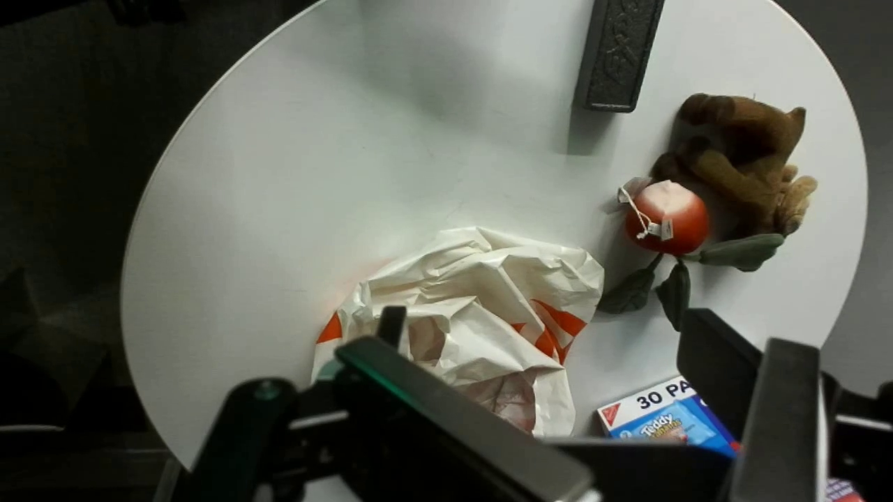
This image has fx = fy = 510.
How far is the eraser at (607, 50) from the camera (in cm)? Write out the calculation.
Physical span ≈ 5.8 cm
Opposite edges: (585, 46), (648, 60)
Span in pixels = sqrt((648 - 585)^2 + (60 - 46)^2) = 65 px
Distance = focal length * physical span / span in pixels = 510 * 5.8 / 65 = 45.5 cm
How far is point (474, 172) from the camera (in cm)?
52.9
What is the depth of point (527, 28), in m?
0.464
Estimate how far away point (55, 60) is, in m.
1.217
